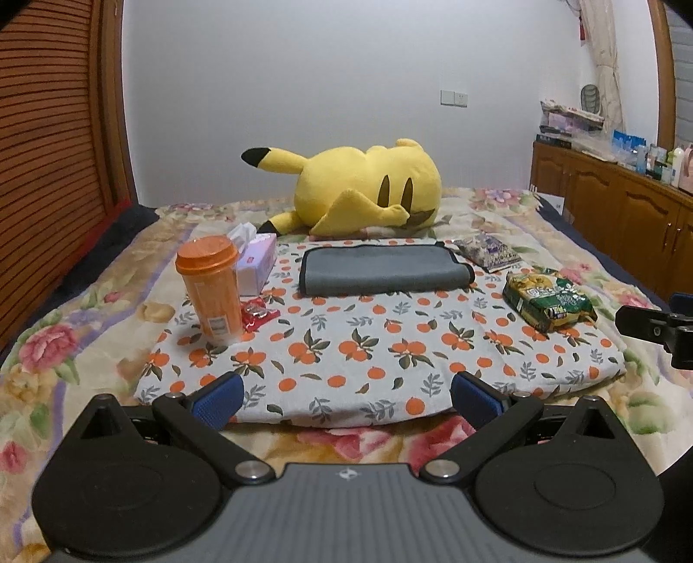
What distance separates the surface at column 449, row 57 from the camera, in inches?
The range from the camera to the surface at column 449, row 57 is 55.8 inches.
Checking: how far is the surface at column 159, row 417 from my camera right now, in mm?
The distance from the camera to the surface at column 159, row 417 is 79 millimeters.
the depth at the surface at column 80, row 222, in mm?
From the viewpoint of this photo, the surface at column 80, row 222 is 638 millimeters away.
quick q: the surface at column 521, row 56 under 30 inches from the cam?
no
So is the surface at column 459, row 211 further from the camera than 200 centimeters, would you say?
no
